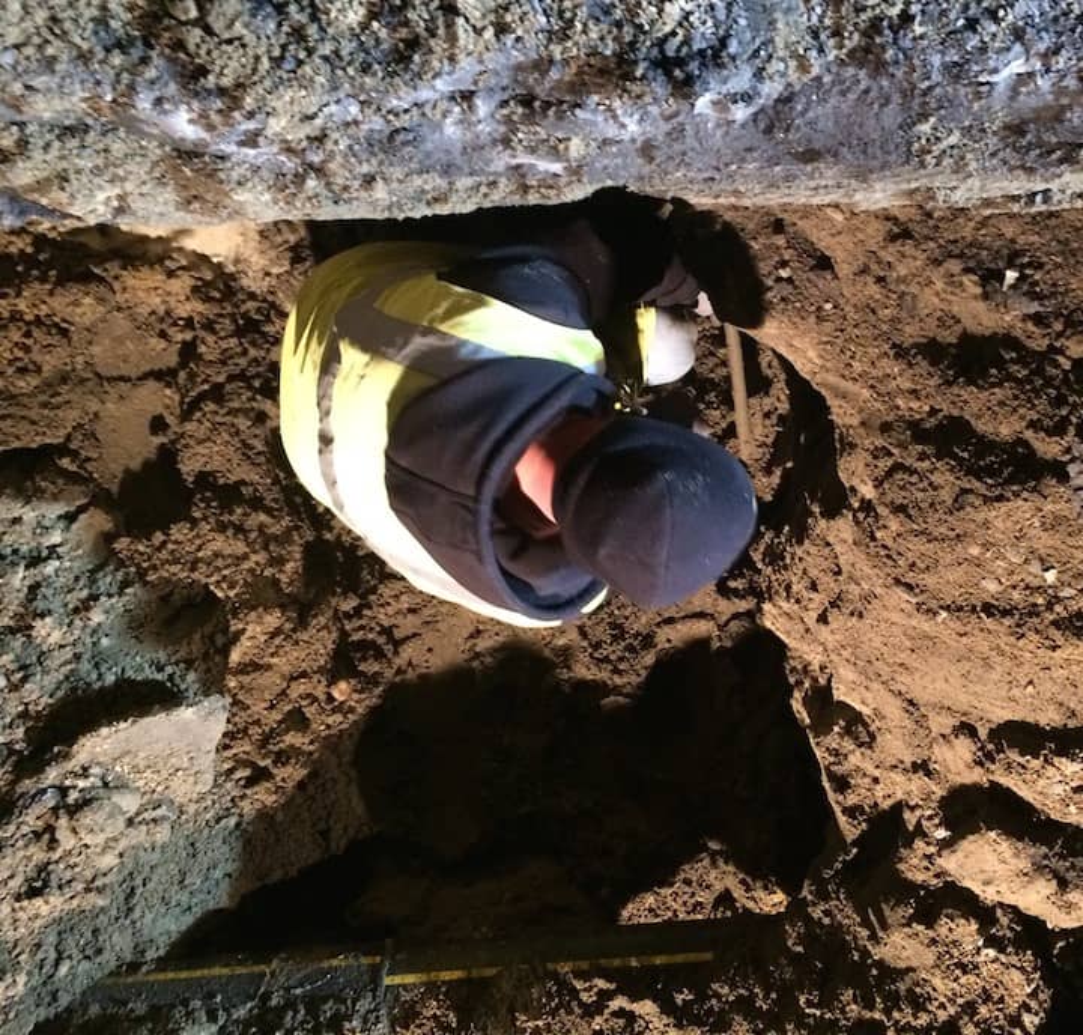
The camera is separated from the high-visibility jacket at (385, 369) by 180.5cm.
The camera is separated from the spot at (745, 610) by 253.3cm.
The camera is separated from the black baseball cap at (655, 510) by 161.9cm.
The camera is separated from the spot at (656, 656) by 262.7cm.
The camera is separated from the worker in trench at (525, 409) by 170.0cm.
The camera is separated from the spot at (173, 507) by 226.9cm.
